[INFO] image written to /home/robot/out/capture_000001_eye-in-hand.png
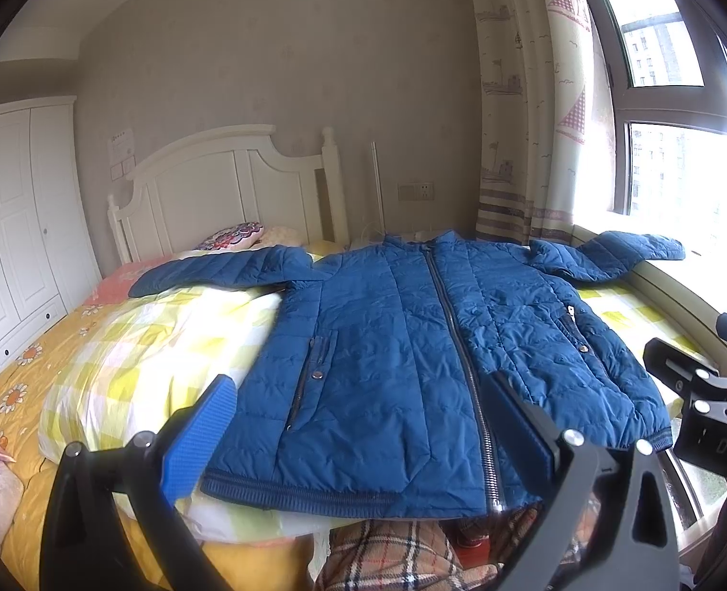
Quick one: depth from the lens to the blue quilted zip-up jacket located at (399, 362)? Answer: 33.9 centimeters.
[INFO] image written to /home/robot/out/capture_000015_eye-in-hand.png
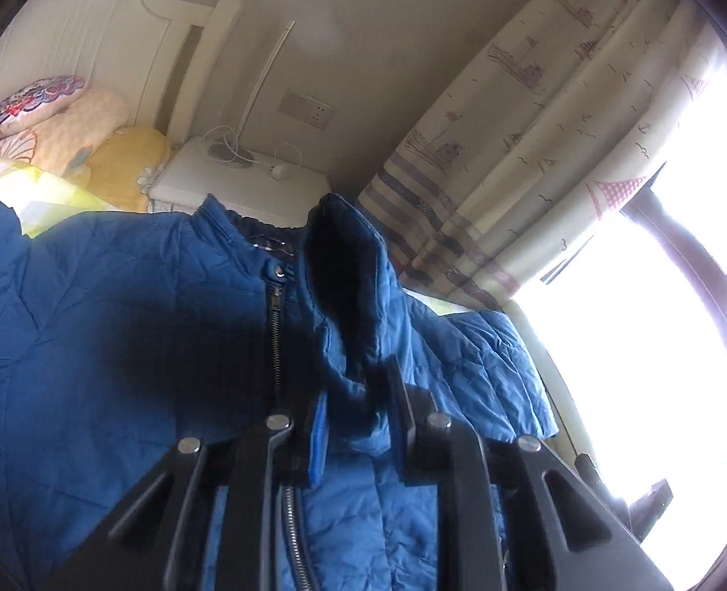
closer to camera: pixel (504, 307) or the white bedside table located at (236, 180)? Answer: Pixel (504, 307).
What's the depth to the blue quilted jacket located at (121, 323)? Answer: 17.1 centimeters.
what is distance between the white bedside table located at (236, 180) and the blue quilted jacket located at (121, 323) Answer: 63.5 centimeters.
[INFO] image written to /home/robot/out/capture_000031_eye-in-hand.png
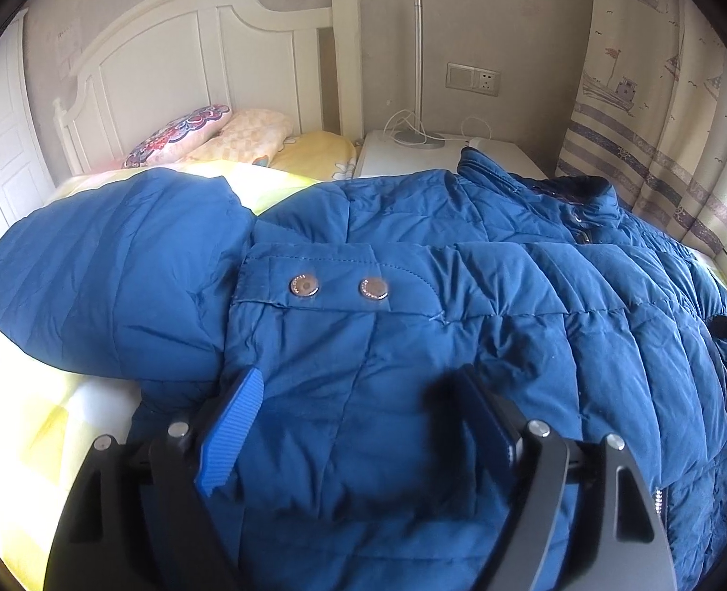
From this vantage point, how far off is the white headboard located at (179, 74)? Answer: 66.0 centimeters.
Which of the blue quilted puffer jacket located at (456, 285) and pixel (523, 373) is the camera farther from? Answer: The blue quilted puffer jacket located at (456, 285).
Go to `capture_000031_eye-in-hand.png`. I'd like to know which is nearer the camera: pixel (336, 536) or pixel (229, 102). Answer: Pixel (336, 536).
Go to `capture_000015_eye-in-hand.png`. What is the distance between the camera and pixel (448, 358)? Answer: 25.2 centimeters.
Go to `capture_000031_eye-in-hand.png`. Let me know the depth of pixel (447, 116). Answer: 80.1 centimeters.
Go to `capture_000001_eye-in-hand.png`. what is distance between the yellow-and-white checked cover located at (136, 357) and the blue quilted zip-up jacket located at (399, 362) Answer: 41.0 centimeters.
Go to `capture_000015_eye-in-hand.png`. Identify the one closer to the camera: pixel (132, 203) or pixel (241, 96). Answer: Pixel (132, 203).
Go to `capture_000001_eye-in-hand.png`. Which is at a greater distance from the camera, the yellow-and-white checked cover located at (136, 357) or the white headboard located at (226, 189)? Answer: The white headboard.
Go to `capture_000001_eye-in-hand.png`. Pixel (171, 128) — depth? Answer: 121.2 centimeters.
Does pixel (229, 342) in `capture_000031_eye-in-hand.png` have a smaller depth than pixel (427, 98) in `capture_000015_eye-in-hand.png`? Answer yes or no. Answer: Yes.
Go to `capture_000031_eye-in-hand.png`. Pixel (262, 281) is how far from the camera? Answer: 13.5 centimeters.
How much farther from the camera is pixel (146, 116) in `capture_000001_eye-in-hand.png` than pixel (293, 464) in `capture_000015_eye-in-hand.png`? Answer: 108.9 centimeters.
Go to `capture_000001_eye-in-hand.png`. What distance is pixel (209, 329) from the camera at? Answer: 44.2 centimeters.
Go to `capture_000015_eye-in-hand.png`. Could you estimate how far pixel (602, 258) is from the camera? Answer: 72.3 centimeters.
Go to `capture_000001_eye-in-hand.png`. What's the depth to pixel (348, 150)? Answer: 129.0 centimeters.
